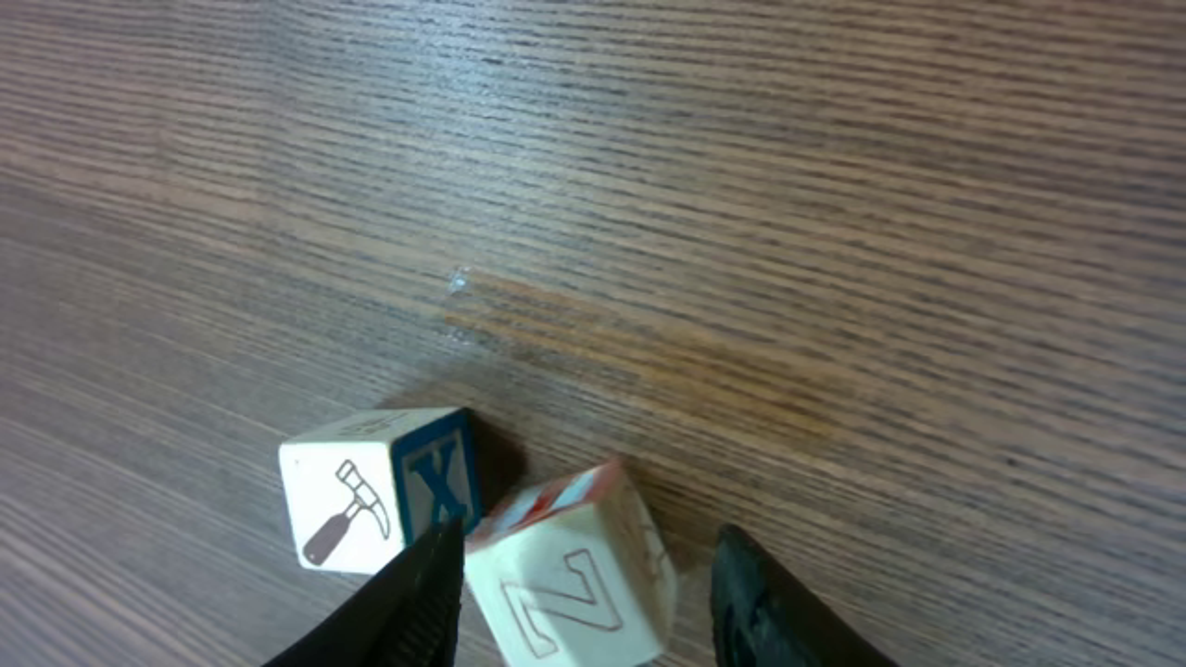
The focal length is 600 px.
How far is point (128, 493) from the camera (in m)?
0.196
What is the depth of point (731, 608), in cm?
8.2
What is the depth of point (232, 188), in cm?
16.2
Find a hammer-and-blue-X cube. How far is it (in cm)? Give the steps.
Position in the image: (377, 471)
Edges: (288, 505), (475, 474)
Size in pixels = √((475 − 288)² + (505 − 474)²) = 190 px
True size ≈ 4.0 cm
Distance = focal length × true size ÷ size in pixels = 600 × 4.0 ÷ 190 = 12.6 cm
